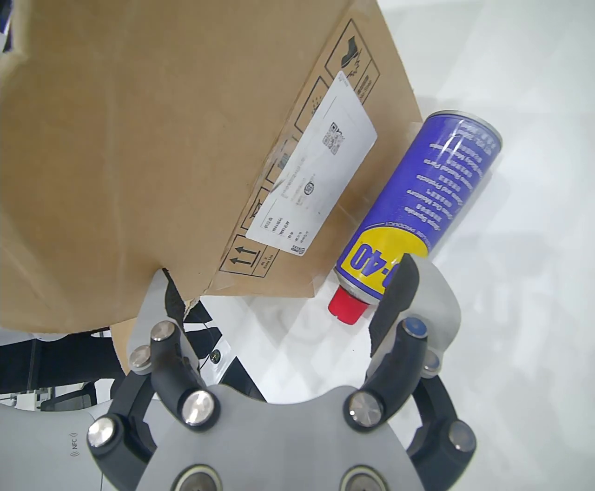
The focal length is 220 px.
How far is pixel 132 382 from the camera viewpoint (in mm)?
75

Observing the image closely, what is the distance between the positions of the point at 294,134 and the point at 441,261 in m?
0.181

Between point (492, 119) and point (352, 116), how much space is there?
0.151 meters

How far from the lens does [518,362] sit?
0.170m

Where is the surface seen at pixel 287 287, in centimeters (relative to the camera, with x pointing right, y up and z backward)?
(-0.8, -4.1, -25.1)

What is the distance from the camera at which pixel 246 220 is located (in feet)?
0.536

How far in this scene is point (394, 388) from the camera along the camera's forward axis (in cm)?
6.3

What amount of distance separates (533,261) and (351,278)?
5.85 inches

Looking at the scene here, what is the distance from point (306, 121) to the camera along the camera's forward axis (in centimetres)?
14.9

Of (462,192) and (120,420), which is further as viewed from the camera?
(462,192)

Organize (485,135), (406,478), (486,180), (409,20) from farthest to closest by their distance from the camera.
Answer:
(409,20)
(486,180)
(485,135)
(406,478)

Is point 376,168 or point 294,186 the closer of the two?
point 294,186

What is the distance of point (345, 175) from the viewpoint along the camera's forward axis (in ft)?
0.680

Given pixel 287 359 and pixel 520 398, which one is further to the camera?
pixel 287 359

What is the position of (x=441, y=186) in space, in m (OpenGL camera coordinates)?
(0.114, 0.050, -0.170)

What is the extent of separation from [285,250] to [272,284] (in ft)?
0.137

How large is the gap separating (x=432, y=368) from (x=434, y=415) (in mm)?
14

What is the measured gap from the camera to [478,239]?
0.655 feet

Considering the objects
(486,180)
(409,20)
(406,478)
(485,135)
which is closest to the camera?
(406,478)

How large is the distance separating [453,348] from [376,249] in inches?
4.51

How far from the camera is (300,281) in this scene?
25.9 centimetres

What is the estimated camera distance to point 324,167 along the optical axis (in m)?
0.185

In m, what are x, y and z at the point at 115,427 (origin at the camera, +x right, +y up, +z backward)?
(-0.053, -0.051, -0.063)
